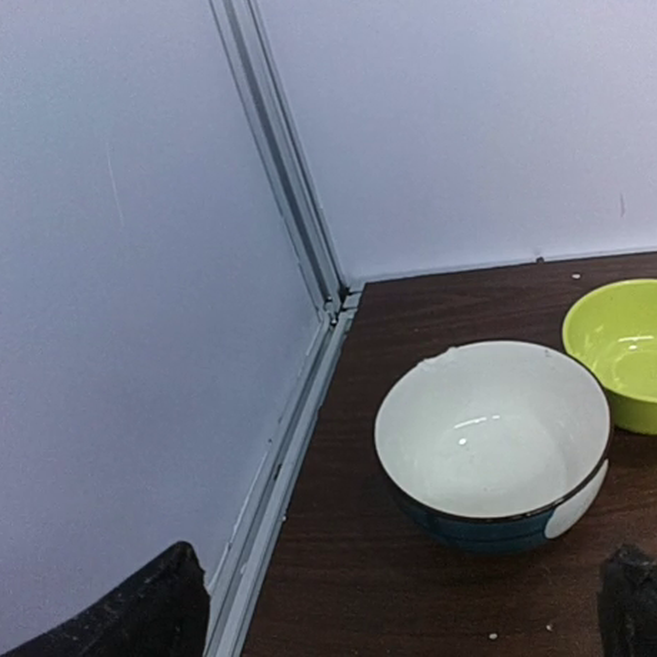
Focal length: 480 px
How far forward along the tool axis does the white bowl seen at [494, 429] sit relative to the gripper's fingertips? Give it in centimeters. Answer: It's 15.0 cm.
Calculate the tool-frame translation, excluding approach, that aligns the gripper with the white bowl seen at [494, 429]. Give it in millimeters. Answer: Aligning the claw with the white bowl seen at [494, 429] in gripper coordinates takes 51 mm right and 70 mm down.
